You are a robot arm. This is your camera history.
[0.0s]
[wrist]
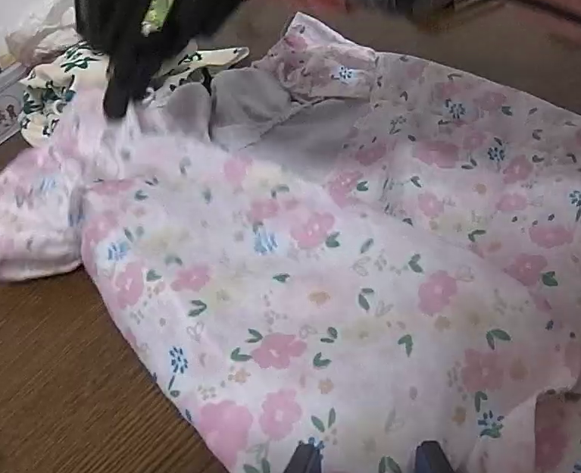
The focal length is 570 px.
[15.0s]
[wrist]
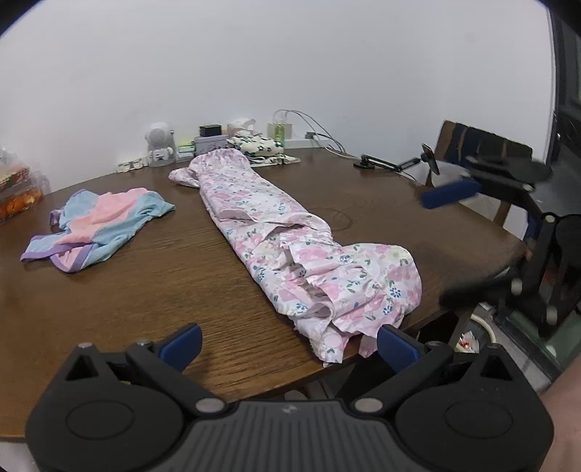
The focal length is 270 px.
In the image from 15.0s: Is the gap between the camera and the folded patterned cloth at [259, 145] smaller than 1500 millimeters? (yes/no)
yes

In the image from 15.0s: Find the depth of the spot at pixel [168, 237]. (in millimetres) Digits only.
331

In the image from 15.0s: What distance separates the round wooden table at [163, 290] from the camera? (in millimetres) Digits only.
244

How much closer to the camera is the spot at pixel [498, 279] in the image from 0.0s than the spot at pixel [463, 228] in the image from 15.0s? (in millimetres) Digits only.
204

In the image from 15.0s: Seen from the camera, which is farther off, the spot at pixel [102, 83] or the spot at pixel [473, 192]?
spot at pixel [102, 83]

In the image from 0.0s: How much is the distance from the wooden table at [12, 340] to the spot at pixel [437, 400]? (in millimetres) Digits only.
220

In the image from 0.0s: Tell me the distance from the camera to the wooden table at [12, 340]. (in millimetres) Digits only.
268

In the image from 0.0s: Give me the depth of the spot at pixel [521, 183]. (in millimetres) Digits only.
236

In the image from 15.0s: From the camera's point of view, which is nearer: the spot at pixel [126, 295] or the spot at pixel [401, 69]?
spot at pixel [126, 295]

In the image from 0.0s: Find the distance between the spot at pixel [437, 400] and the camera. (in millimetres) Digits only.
156

